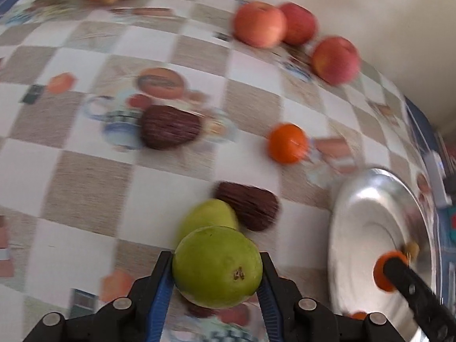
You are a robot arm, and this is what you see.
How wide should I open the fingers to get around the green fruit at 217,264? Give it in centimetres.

4 cm

